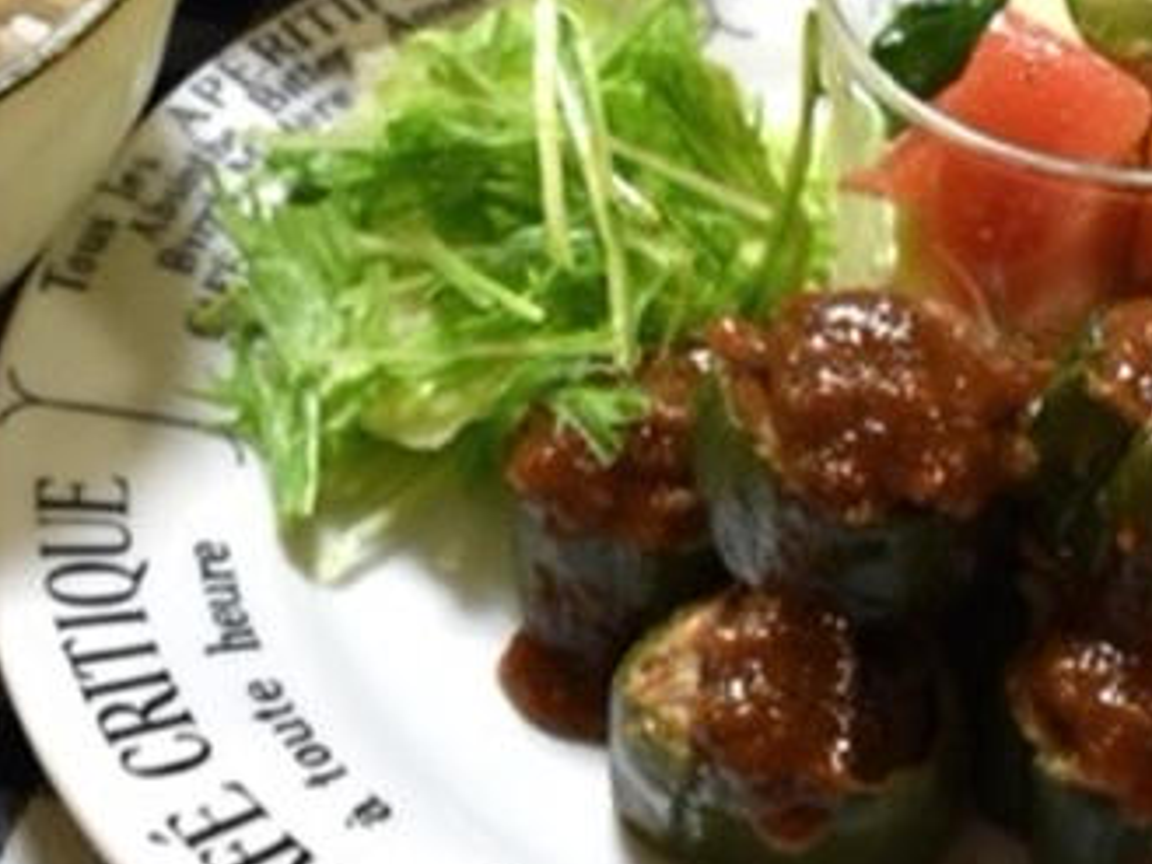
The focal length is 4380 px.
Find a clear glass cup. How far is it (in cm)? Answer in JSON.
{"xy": [1129, 215], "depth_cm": 52.7}
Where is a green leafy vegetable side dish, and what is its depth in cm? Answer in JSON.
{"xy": [502, 239], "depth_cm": 57.0}
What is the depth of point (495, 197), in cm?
57.3
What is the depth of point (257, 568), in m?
0.538
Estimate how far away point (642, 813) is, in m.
0.506
